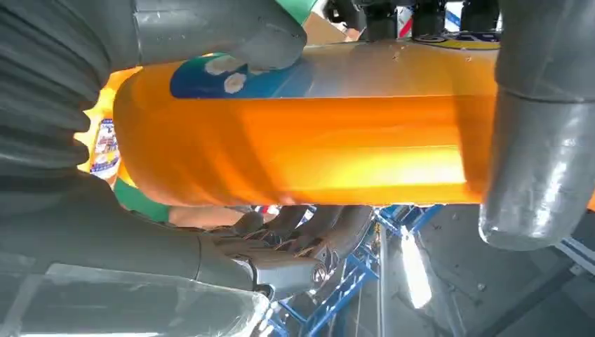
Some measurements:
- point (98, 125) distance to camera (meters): 0.336
